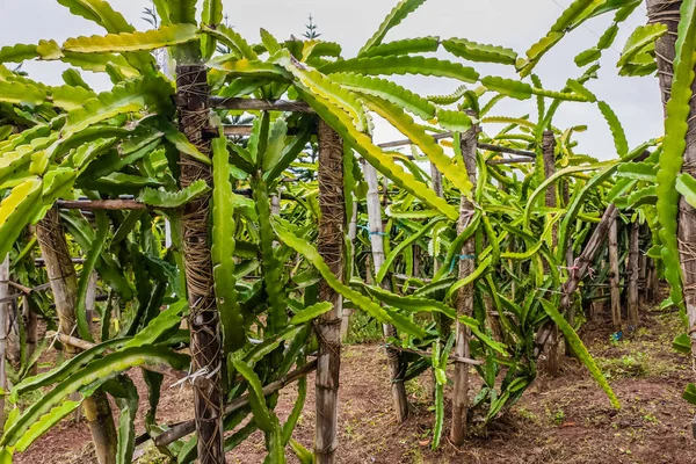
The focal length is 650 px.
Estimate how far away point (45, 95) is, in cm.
257.0
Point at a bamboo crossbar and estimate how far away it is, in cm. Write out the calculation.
Position in the image: (230, 407)
Edge pixels: (139, 442), (316, 365)
Size in pixels = sqrt((316 - 139)**2 + (442 - 365)**2) = 193 px
True size ~ 85.0 cm
Depth = focal length * true size / size in pixels = 650 * 85.0 / 193 = 286.3 cm
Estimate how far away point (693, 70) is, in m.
2.65
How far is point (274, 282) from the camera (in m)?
2.92
